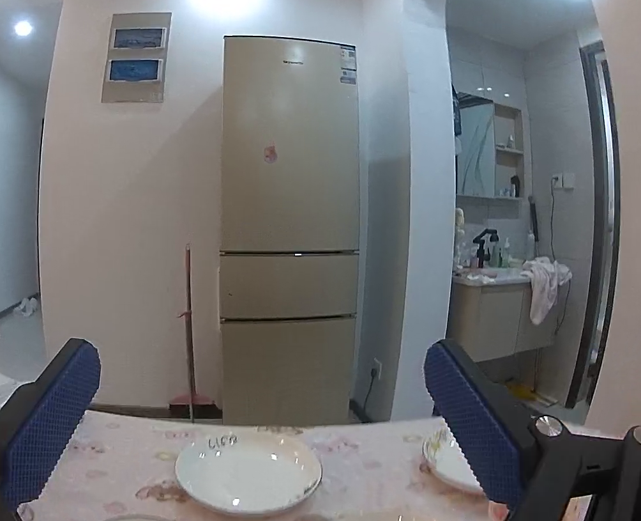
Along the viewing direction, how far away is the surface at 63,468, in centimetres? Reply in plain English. The surface at 63,468 has a depth from the camera of 42.0 cm.
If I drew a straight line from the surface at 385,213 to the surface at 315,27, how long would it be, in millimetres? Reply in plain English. Measured point to point, the surface at 385,213 and the surface at 315,27 are 1071 mm apart.
